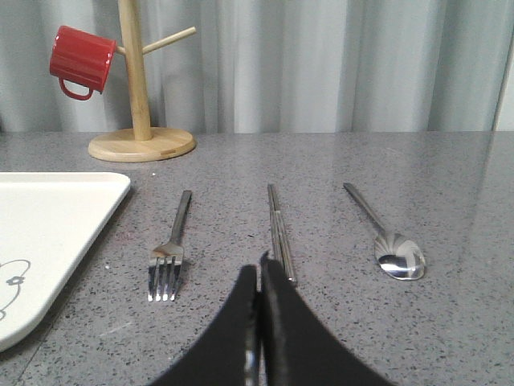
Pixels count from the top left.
Centering the tool tip on the fork handle at pixel (186, 195) calls for a sideways translation of eight centimetres left.
The fingertips would draw level with the fork handle at pixel (186, 195) after a forward move of twenty-nine centimetres.
To bring the tool in line with the white plate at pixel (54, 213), nudge it left.
The remaining forward travel before the fingers are even with the white plate is twenty-five centimetres.
